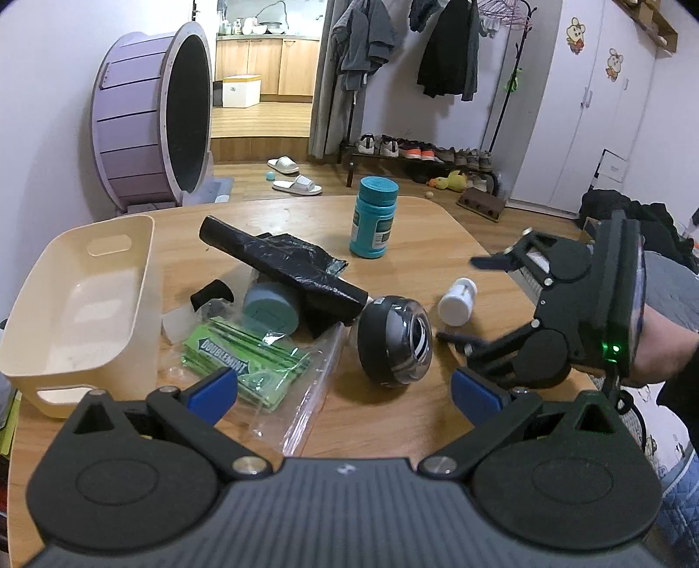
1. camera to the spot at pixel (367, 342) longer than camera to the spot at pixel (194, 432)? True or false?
true
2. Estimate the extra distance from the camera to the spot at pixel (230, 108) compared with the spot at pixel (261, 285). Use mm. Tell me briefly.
Around 2358 millimeters deeper.
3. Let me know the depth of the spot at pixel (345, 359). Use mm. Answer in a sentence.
I'd say 281 millimeters.
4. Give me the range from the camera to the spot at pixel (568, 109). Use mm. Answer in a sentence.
Its depth is about 1459 millimeters.
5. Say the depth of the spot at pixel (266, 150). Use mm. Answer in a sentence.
It's 1961 millimeters away.
